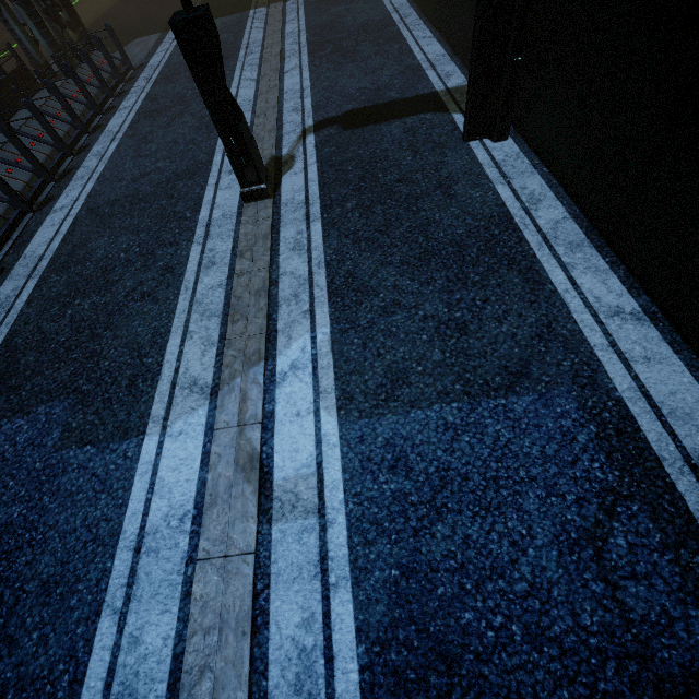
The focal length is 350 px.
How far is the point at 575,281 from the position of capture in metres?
4.26

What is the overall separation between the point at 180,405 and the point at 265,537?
6.17ft

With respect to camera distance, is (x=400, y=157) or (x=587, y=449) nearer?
(x=587, y=449)

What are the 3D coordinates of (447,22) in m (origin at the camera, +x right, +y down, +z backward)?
(2.46, -8.23, -8.80)

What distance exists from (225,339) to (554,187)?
532 cm

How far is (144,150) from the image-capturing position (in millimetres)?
8383

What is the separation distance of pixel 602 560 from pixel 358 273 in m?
3.95

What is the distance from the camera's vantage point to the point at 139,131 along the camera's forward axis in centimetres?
909

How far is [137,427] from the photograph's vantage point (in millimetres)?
4082

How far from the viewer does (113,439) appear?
4.04 meters

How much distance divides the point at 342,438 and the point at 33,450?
3.71 metres

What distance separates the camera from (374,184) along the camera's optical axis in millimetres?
6082

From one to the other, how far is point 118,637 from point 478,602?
301cm

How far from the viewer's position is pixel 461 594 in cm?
275

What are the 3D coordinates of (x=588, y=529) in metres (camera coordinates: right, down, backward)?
(1.95, 1.47, -2.86)

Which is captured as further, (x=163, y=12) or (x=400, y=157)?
(x=163, y=12)

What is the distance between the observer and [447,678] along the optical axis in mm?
2500

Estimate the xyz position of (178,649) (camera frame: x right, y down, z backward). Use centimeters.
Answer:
(-140, 246, -287)

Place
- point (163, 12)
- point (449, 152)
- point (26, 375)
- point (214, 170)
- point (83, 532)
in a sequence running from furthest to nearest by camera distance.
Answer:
1. point (163, 12)
2. point (214, 170)
3. point (449, 152)
4. point (26, 375)
5. point (83, 532)

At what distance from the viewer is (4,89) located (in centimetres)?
1163

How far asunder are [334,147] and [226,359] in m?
5.07

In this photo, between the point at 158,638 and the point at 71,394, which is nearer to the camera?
the point at 158,638

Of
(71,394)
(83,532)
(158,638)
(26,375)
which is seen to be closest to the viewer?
(158,638)
